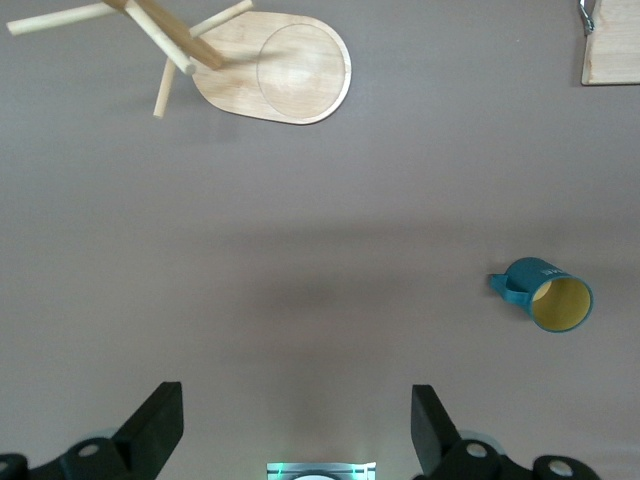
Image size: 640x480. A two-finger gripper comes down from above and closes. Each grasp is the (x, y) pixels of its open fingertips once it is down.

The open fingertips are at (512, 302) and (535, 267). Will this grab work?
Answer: No

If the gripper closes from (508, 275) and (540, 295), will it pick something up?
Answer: Yes

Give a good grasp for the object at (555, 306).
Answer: [[524, 318], [569, 268]]

